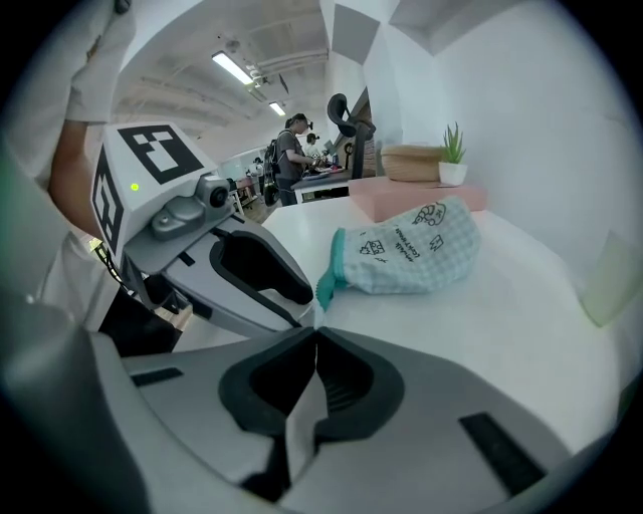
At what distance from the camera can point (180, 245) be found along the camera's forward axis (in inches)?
3.19

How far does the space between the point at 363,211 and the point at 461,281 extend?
265 millimetres

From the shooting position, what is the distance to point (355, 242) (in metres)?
0.20

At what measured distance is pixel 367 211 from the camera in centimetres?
32.7

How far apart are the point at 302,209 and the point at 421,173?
0.34 m

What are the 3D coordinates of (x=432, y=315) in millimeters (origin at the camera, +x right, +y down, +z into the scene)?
(101, 56, 113)

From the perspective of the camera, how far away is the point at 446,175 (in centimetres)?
25.5

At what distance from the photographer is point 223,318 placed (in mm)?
80

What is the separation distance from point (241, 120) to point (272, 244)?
5.75 metres

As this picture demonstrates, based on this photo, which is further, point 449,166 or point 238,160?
point 238,160

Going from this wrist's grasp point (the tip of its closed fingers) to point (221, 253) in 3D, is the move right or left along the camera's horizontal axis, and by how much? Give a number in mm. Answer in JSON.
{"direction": "left", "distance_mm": 70}

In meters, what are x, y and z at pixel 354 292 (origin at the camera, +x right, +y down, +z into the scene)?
(0.035, 0.041, 0.155)

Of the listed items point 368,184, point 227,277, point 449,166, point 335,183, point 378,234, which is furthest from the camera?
point 335,183

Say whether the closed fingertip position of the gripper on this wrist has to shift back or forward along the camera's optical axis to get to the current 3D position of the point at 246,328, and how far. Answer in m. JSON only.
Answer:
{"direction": "back", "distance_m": 0.023}

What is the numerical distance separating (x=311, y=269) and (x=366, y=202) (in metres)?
0.21

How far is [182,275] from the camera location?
0.07 m

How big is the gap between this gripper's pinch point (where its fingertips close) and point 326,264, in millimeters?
107

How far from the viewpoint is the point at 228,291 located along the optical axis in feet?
0.29

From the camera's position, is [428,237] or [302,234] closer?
[428,237]

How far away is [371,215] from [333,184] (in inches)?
38.31

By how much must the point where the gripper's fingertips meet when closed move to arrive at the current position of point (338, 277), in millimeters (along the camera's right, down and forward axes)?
(25, -28, 47)

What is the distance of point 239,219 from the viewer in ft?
0.45

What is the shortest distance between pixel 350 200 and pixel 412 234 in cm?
32.9

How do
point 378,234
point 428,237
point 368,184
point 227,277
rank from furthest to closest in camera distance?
point 368,184 > point 378,234 > point 428,237 > point 227,277

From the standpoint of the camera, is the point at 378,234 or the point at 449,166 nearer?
the point at 378,234

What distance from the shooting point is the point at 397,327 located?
11.4cm

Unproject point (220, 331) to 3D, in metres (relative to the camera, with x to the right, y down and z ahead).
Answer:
(-0.108, 0.084, 0.135)
